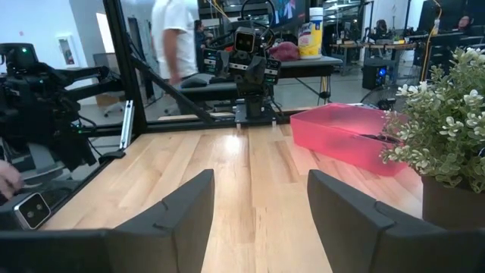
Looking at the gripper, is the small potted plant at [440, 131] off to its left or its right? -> right
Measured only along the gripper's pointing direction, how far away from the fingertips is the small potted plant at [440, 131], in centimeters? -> 12.3
